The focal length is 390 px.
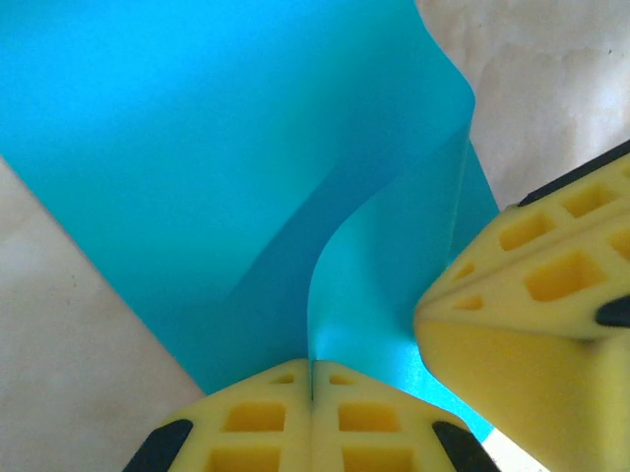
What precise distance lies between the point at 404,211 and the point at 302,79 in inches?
1.65

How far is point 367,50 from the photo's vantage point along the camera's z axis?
3.74 inches

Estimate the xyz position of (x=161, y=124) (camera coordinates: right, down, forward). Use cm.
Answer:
(-2.9, -2.3, 7.6)

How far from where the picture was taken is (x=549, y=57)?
126 millimetres

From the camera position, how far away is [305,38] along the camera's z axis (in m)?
0.088

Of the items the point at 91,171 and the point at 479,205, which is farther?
the point at 479,205

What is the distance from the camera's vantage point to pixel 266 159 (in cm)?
8.6

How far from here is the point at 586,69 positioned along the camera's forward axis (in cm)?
13.5

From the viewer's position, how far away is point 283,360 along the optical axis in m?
0.091

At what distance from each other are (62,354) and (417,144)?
0.094 m

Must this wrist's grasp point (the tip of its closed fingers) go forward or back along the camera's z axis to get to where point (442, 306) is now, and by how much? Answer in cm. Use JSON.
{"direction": "back", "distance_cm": 1.8}

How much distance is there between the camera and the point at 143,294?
0.077 metres

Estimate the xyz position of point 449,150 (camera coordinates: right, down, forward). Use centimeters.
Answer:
(3.9, -2.5, 10.7)

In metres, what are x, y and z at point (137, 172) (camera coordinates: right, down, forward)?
(-0.033, -0.013, 0.075)

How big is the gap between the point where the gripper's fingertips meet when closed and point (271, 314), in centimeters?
2.0

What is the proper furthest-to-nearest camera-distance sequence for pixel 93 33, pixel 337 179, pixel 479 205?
pixel 479 205
pixel 337 179
pixel 93 33

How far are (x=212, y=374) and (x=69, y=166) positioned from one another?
0.050m

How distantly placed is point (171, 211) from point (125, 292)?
0.060ft

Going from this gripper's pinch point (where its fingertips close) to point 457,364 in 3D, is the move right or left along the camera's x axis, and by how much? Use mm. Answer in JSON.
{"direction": "right", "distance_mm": 27}

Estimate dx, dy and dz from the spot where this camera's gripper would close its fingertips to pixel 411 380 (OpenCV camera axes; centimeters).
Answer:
(2.8, 0.5, 1.5)

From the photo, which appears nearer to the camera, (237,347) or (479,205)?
(237,347)

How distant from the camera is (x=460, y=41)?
0.108 metres

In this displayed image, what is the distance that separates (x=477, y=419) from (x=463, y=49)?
11.3cm

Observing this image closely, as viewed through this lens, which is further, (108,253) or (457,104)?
(457,104)

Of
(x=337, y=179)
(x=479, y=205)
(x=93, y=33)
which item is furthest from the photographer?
(x=479, y=205)

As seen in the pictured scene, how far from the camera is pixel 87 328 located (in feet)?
0.240
